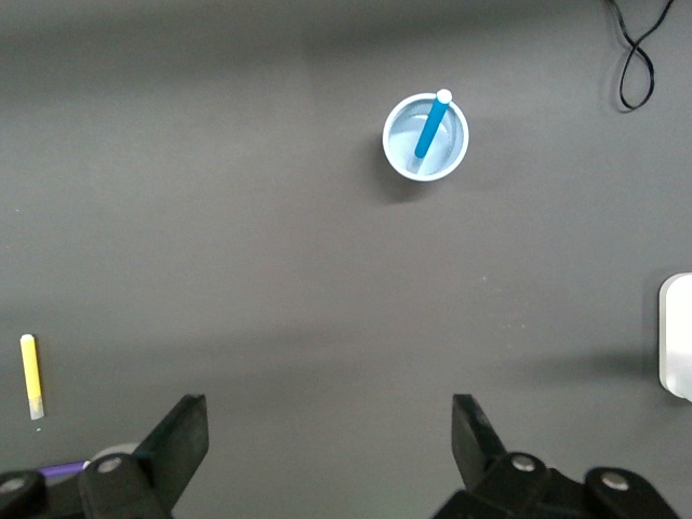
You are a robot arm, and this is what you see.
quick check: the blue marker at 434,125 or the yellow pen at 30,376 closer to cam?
The blue marker
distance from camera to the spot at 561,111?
52.2 centimetres
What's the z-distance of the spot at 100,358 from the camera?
61.4 centimetres
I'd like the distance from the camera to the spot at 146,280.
59.1 centimetres
